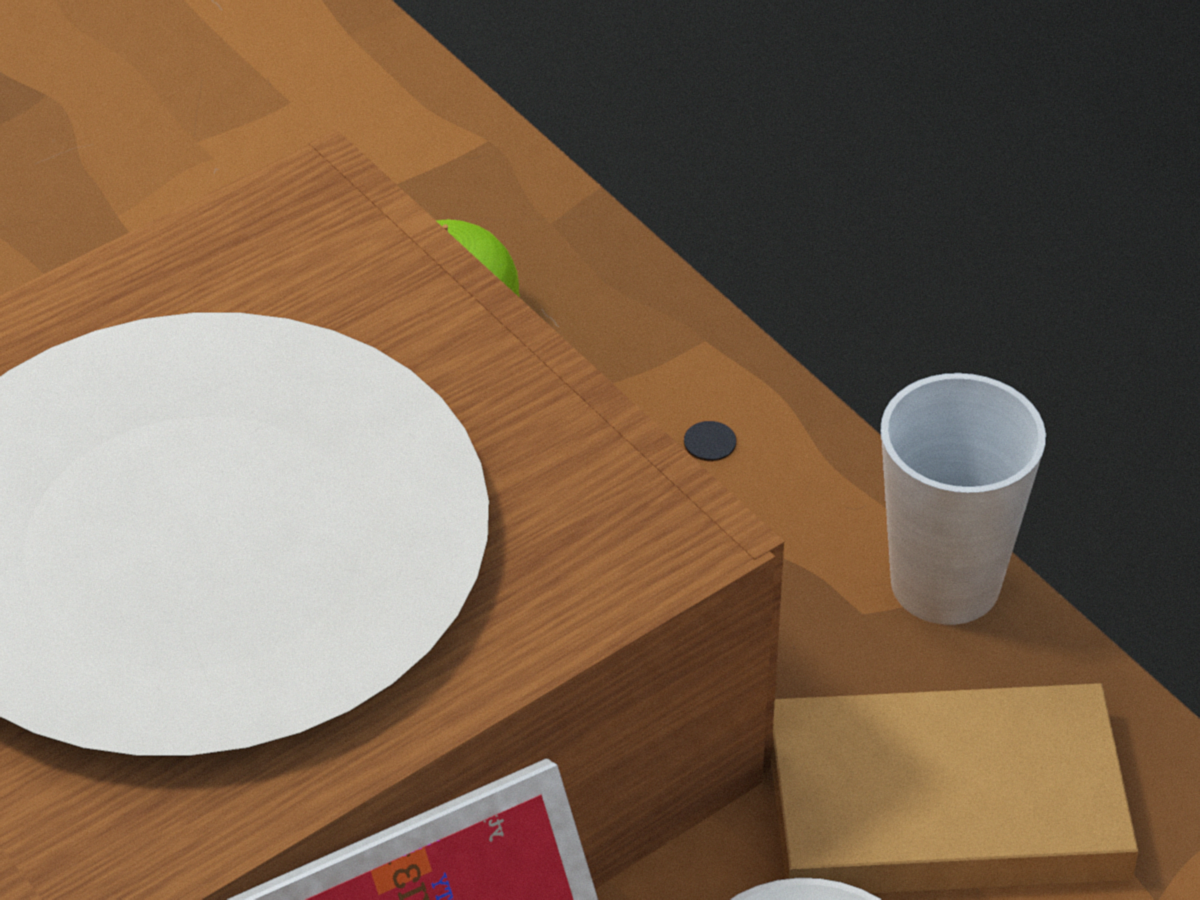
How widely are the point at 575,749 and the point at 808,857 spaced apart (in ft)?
0.416

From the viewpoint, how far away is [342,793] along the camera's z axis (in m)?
1.204

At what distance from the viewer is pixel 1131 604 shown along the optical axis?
6.281 feet

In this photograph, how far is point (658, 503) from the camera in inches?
51.36

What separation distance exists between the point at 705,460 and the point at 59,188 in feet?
1.259

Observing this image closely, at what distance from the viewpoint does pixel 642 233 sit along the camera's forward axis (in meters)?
1.634

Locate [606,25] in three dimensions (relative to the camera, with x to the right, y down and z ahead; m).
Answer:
(0.004, -0.282, 2.124)

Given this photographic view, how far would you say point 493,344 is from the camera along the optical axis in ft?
4.487

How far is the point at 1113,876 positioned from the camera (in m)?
1.354

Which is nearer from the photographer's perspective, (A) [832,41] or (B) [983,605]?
(B) [983,605]

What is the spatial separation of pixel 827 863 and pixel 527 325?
0.262 meters

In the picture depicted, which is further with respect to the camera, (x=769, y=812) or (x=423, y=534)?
(x=769, y=812)

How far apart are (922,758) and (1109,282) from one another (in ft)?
1.601

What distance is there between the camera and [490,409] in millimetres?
1341

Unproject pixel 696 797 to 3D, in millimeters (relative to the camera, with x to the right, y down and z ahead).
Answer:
(41, 148, 1364)

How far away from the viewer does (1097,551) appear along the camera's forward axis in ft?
6.296

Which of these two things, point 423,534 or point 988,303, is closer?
point 423,534
